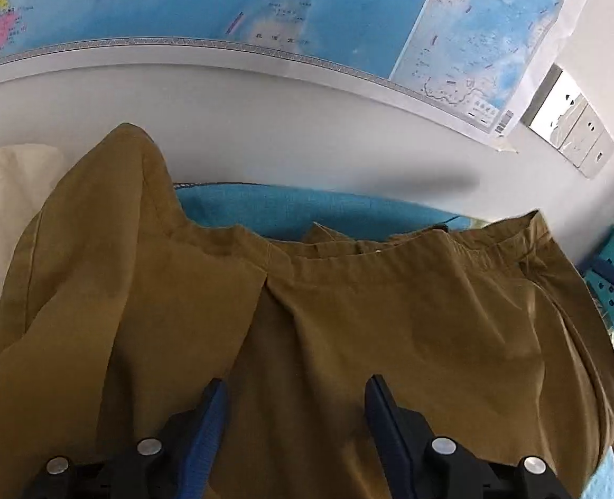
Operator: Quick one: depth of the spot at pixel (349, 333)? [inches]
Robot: Around 5.9 inches
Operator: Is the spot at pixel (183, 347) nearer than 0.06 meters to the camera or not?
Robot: Nope
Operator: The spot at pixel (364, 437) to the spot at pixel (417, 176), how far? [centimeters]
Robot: Around 27.5 centimeters
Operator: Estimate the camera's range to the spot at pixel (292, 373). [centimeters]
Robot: Around 12.7 centimeters
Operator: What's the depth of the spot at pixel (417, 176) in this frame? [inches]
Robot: Around 12.6 inches
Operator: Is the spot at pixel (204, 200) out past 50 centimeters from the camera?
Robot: Nope
